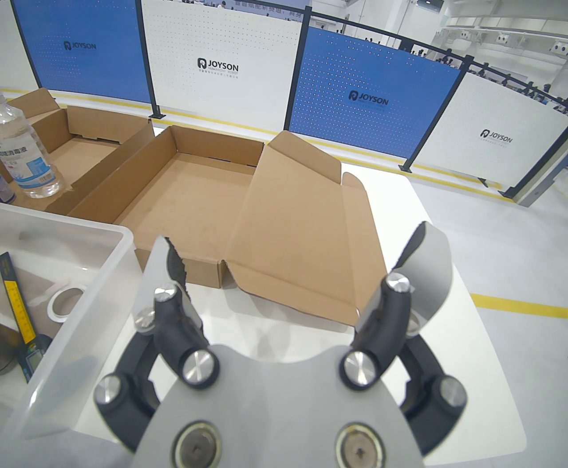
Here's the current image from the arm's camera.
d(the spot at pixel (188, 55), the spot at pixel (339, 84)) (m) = 1.49
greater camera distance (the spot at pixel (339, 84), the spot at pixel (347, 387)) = spot at pixel (339, 84)
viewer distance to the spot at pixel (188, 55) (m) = 1.96
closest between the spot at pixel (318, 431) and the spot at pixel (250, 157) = spot at pixel (318, 431)
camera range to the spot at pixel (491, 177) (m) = 2.36
